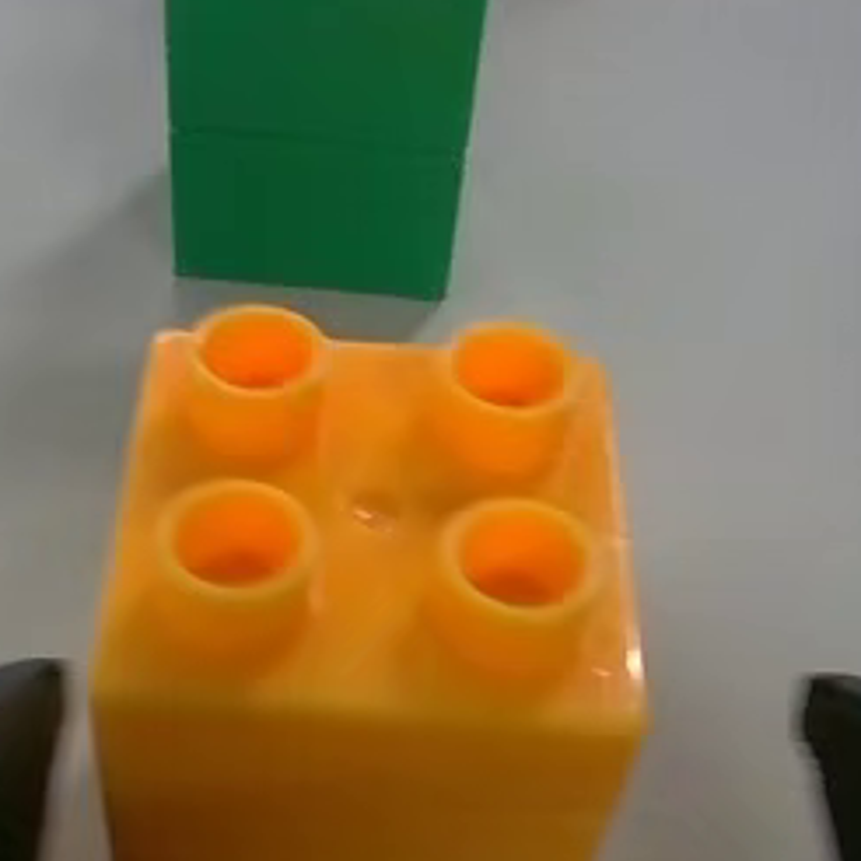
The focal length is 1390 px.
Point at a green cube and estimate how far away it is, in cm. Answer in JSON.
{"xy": [323, 85], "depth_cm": 14.0}
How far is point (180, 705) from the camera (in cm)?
7.8
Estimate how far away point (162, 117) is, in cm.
17.7
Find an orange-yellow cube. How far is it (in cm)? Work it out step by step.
Position in the image: (369, 663)
Endpoints: (98, 639), (643, 674)
Apparent size = √((643 − 98)² + (674 − 639)²) = 546 px
Physical size ≈ 3.2 cm
Depth = focal length × physical size ÷ apparent size = 1390 × 3.2 ÷ 546 = 8.1 cm
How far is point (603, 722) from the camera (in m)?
0.08
